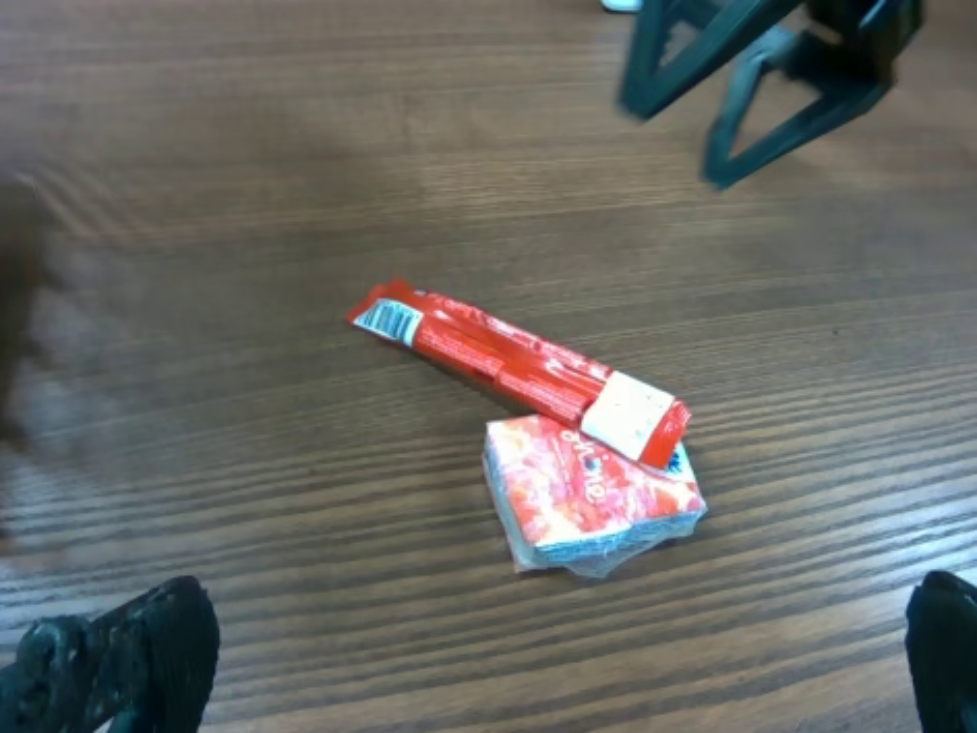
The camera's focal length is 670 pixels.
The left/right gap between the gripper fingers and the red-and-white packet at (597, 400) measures 0.012 metres to the right.
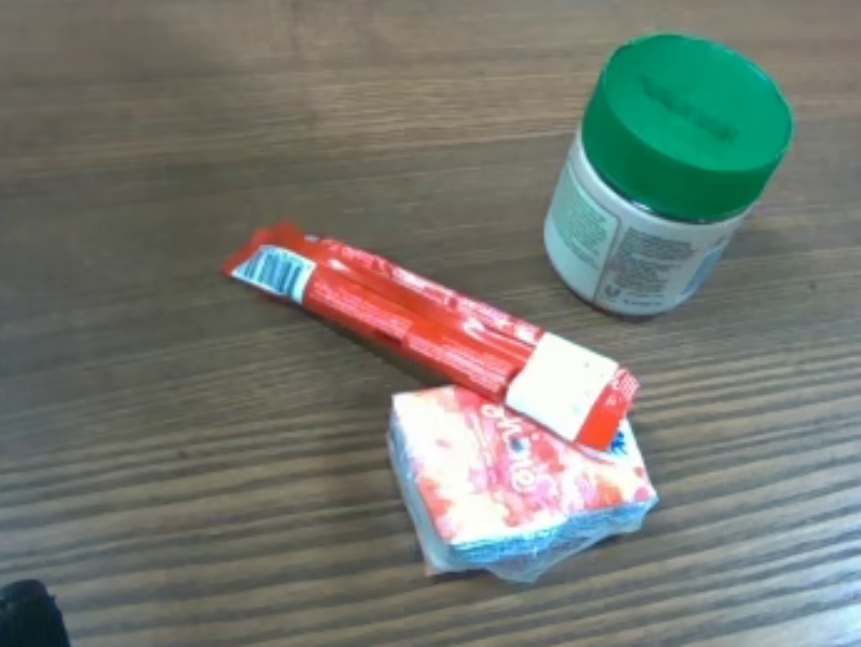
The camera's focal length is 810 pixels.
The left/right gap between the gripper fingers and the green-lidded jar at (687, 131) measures 0.063 metres to the right.
